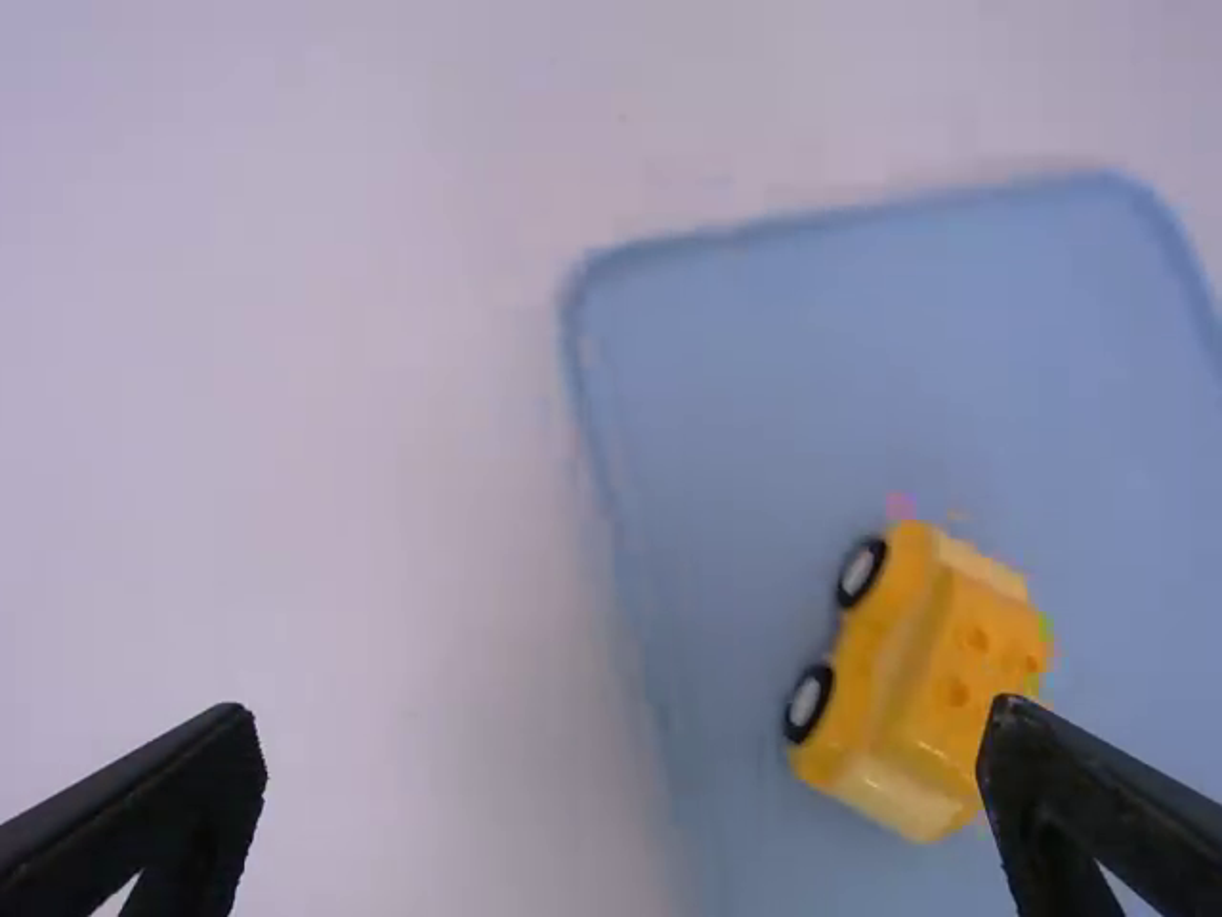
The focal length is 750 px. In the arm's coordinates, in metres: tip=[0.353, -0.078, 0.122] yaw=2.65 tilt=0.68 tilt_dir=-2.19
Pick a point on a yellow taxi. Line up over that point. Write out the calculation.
Yellow taxi: at (921, 717)
Spot straight below the gripper: (571, 678)
Error right in the picture ≈ 0.092 m
Error up in the picture ≈ -0.009 m
Picture right, in the arm's axes = (cos(yaw), sin(yaw)) = (cos(2.65), sin(2.65)) = (-0.882, 0.472)
Picture up, in the arm's axes = (-sin(yaw), cos(yaw)) = (-0.472, -0.882)
Move = error right × picture right + error up × picture up = 0.092 × (-0.882, 0.472) + (-0.009) × (-0.472, -0.882) = (-0.077, 0.051) m
Target = tip + move = (0.353, -0.078) + (-0.077, 0.051) = (0.276, -0.027) m
Length of the move = √((-0.077)² + 0.051²) = 0.092 m
Lined up to begin with (within 0.02 m)? 0.092 ≥ 0.02, so no
